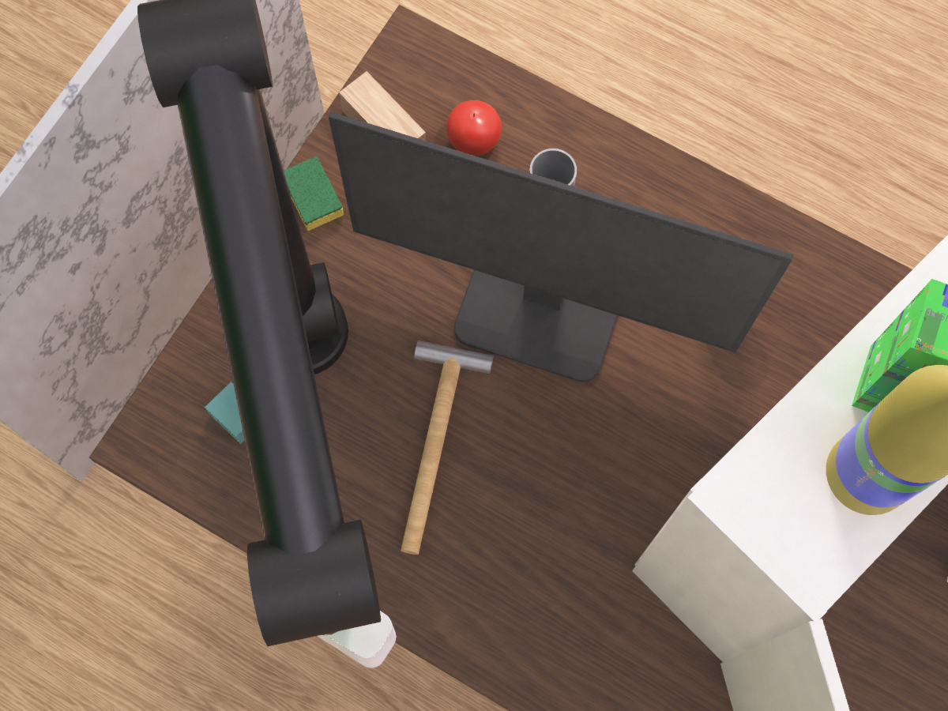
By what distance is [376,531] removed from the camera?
187.2cm

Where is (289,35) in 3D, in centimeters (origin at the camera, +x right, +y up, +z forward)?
(-32.3, 56.1, 236.6)

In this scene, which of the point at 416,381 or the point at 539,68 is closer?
the point at 416,381

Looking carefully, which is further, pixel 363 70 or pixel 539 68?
pixel 539 68

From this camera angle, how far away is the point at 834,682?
131.9cm

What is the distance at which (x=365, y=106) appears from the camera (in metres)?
2.00

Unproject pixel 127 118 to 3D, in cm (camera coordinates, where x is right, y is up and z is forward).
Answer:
(-50.8, 34.8, 198.3)

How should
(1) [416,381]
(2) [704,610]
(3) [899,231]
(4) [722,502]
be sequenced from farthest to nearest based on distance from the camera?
1. (3) [899,231]
2. (1) [416,381]
3. (2) [704,610]
4. (4) [722,502]

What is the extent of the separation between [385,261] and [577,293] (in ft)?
1.03

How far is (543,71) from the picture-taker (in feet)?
9.20

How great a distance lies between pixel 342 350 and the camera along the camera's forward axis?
1939 millimetres

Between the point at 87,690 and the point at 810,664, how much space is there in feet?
4.96

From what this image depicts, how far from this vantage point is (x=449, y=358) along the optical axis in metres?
1.92

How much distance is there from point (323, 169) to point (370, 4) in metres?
0.97

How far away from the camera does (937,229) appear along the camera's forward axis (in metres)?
2.70

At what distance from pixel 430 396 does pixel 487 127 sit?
1.328 feet

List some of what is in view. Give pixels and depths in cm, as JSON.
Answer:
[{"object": "sponge", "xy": [313, 193], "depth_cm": 199.0}, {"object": "monitor", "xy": [550, 253], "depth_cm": 174.0}]

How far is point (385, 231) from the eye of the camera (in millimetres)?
1865
